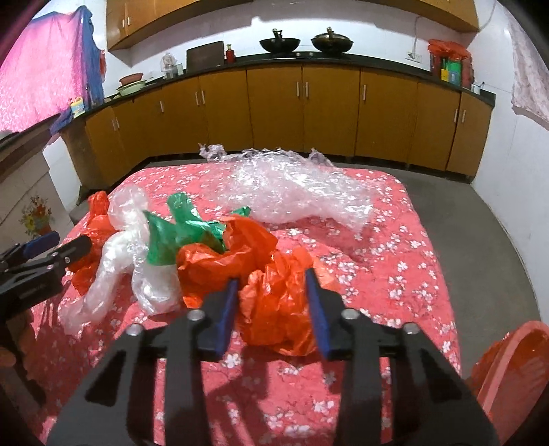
The distance from the camera to the spot at pixel (373, 256) is 0.185 m.
The estimated depth of the spot at pixel (433, 148) from the camera is 1.160 m.
When the spot at pixel (339, 177) and the spot at pixel (262, 61) are compared by distance to the camera, the closer is the spot at pixel (339, 177).
From the viewpoint of this photo, the spot at pixel (397, 373) is 0.053 m away.
In this image, the depth of the spot at pixel (333, 74) is roughly 1.060 m.
